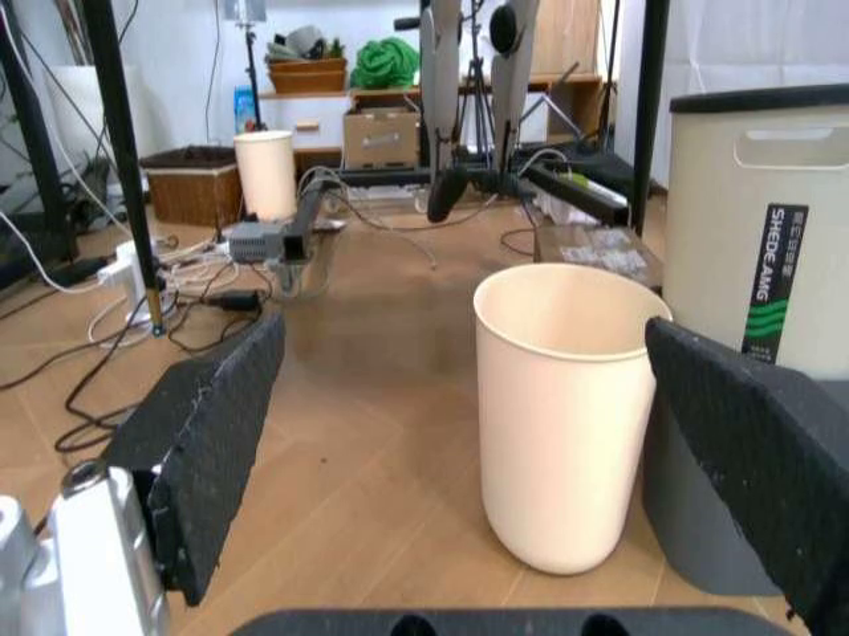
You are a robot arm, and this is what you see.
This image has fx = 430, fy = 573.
will need to grip the cream bucket, how wide is it
[1] 39.4 centimetres
[2] 19.0 centimetres
[2]

What is the distance between the camera and the grey-and-white bin?
[1] 41.6 centimetres
[2] 24.1 centimetres
[3] 124.5 centimetres
[4] 72.0 centimetres
[1]

how far apart the cream bucket and the grey-and-white bin
[1] 19.8 centimetres
[2] 30.7 centimetres
[1]

How far back from the lens is the cream bucket?
[1] 45.1 centimetres
[2] 80.2 centimetres
[3] 14.3 centimetres
[4] 25.4 centimetres
[1]

